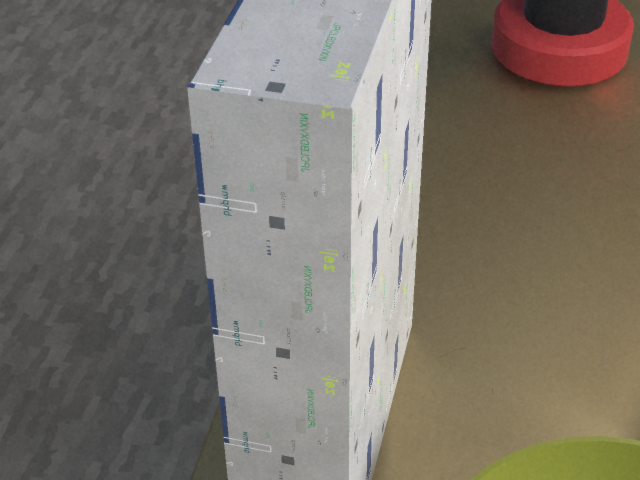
**Question:** Let me know the depth of pixel (24, 143). Give it in cm.
**Answer:** approx. 242.5 cm

**Question:** Please compare pixel (549, 51) and pixel (259, 459) and say which is nearer to the camera.
**Answer:** pixel (259, 459)

**Question:** How far does pixel (252, 97) lie from the point of view of this shot, in cm?
**Answer:** approx. 41.2 cm

**Question:** Along the viewing direction, how far away is pixel (55, 334), in cm?
**Answer:** approx. 201.4 cm

**Question:** Pixel (268, 399) — depth, in cm?
**Answer:** approx. 52.0 cm

**Question:** Does pixel (398, 140) sit beyond the 80 cm mark from the camera?
**Answer:** no

